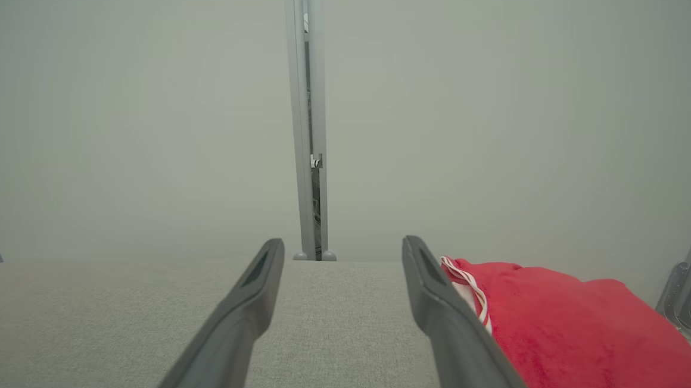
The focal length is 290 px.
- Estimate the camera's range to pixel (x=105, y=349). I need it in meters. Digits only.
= 0.268
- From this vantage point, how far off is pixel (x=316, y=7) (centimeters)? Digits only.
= 62.8
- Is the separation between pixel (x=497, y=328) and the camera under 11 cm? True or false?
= False
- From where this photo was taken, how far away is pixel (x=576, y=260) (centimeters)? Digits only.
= 73.6
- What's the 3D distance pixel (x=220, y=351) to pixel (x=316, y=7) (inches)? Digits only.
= 27.7
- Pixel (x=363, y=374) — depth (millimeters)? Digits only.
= 248
